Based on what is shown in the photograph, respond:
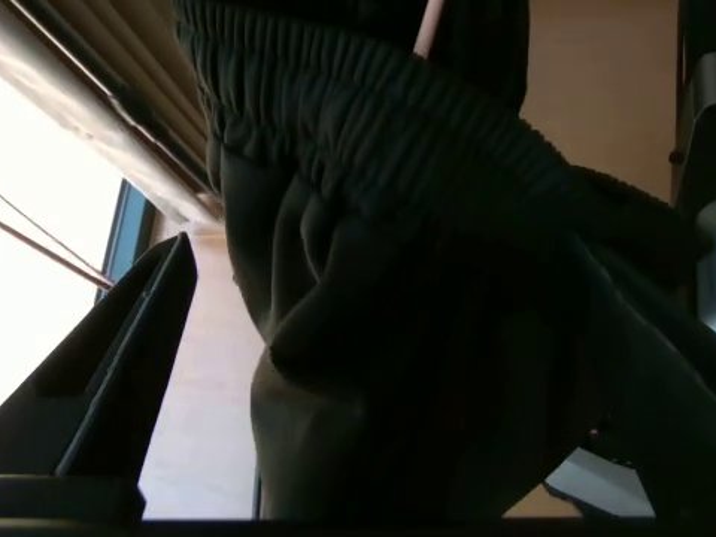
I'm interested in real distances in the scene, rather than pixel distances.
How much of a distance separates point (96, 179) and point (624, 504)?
1.533 m

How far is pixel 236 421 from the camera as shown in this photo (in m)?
1.261

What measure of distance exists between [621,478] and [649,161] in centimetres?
78.3

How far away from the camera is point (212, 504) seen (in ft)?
3.951

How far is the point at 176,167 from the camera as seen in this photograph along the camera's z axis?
120.3 centimetres

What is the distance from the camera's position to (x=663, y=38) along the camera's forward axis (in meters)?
1.325

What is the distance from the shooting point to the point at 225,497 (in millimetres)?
1204

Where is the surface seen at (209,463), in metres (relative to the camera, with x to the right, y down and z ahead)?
(-0.387, 0.505, 1.239)

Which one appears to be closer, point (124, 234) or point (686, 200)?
point (686, 200)

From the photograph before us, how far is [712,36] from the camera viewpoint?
16.63 inches

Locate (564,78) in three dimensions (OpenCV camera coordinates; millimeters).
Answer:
(568, -526, 1355)

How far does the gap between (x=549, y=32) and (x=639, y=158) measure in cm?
46.3

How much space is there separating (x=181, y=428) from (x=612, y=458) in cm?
102.1

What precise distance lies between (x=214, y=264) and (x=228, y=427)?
0.464 meters

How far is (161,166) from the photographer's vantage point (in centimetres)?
117.6

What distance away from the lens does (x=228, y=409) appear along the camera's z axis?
1.275m

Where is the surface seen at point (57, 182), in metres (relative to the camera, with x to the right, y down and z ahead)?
(-0.828, -0.236, 1.298)

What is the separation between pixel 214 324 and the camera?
1358 millimetres

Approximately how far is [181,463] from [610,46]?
161.9 centimetres
